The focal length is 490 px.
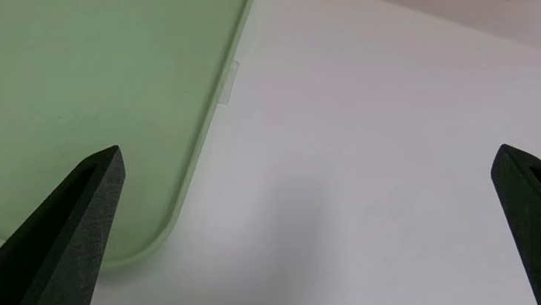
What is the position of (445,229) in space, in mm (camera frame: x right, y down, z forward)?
(93, 41, 256)

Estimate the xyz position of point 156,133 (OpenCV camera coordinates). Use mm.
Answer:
(-60, -10, 252)

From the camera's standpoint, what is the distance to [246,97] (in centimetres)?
27.5

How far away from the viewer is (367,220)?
0.251m

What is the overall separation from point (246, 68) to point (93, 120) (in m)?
0.091

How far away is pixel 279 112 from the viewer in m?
0.274

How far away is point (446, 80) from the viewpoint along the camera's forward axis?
308 mm

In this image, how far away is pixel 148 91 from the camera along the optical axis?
0.263 m

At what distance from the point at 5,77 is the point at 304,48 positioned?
6.59 inches

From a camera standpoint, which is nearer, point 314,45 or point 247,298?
point 247,298

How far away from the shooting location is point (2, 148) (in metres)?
0.233

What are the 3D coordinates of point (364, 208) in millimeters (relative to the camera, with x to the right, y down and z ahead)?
(49, 30, 254)

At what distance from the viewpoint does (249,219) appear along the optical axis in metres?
0.239

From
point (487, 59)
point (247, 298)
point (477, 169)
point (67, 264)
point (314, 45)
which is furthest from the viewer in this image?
point (487, 59)

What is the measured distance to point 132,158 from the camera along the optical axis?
0.797ft

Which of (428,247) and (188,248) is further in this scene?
(428,247)

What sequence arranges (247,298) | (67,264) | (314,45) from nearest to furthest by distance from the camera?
1. (67,264)
2. (247,298)
3. (314,45)

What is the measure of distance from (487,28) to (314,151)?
0.548 feet

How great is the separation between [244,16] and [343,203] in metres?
0.129

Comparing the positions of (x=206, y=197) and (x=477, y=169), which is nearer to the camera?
(x=206, y=197)

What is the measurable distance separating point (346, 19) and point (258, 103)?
0.091 meters

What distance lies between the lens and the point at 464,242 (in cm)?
25.4
